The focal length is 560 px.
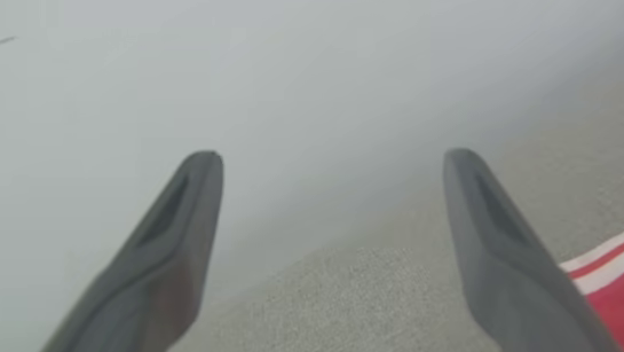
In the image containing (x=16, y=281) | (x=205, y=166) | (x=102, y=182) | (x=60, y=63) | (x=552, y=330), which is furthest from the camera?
(x=16, y=281)

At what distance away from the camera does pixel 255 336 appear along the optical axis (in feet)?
1.124

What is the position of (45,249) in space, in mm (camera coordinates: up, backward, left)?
(-63, -512, 233)

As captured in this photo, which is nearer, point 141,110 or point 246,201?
point 141,110

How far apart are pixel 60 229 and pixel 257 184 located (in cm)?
17.2

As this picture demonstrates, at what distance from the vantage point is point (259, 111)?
1.520 ft

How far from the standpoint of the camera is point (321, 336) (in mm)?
318

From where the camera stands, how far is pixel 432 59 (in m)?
0.459

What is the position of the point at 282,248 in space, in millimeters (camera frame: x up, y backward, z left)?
(-69, -551, 29)

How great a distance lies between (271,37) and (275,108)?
6.2 centimetres

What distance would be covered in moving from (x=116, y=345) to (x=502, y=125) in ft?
1.595

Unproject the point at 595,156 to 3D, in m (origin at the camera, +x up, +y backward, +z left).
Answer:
(0.011, -0.322, -0.169)

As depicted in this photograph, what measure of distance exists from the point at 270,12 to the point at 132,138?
0.152 metres

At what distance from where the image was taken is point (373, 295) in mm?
323

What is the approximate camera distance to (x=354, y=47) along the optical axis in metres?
0.442

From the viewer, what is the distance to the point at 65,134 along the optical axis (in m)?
0.451

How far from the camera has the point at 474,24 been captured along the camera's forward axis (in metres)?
0.446

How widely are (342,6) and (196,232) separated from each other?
14.26 inches

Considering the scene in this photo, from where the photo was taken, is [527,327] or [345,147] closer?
[527,327]

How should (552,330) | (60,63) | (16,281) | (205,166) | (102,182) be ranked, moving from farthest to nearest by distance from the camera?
1. (16,281)
2. (102,182)
3. (60,63)
4. (205,166)
5. (552,330)

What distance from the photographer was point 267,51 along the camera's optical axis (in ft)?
1.424

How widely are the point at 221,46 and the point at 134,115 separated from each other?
0.089 meters

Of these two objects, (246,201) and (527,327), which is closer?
(527,327)
